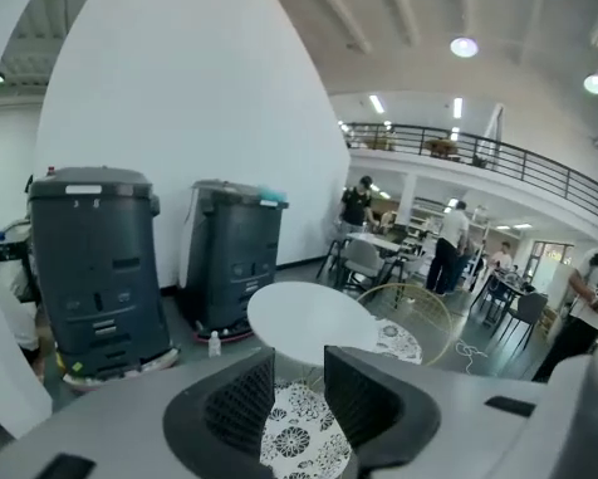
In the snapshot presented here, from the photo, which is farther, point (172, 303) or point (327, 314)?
point (172, 303)

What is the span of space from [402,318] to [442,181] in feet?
12.699

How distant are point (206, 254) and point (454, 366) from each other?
90.47 inches

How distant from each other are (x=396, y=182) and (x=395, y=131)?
4.838 ft

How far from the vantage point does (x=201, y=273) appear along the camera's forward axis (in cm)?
113.5

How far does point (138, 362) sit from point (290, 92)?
9.068ft

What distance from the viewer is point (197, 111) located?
1.335 meters

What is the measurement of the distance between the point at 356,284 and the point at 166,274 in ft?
7.931

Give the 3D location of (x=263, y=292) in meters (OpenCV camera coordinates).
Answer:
(-0.149, 0.218, 0.760)

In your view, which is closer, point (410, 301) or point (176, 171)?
point (176, 171)

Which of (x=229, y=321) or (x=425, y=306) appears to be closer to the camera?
(x=229, y=321)

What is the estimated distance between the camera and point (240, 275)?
1188 mm

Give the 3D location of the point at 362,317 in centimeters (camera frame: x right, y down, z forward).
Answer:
(25.8, 31.5, 71.1)

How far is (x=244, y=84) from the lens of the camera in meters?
1.525

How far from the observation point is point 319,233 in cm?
325.4

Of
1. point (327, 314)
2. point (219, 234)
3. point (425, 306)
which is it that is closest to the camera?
point (327, 314)

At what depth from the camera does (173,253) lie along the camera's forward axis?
4.976 ft

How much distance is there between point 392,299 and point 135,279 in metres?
2.818

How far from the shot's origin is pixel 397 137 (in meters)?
4.546

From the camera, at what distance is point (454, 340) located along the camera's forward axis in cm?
165.8

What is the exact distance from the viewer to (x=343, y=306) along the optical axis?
2.545 feet

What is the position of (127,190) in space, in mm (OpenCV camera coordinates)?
(-662, -200, 585)

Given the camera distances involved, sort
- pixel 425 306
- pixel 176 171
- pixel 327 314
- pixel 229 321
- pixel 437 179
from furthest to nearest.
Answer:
1. pixel 437 179
2. pixel 425 306
3. pixel 176 171
4. pixel 229 321
5. pixel 327 314
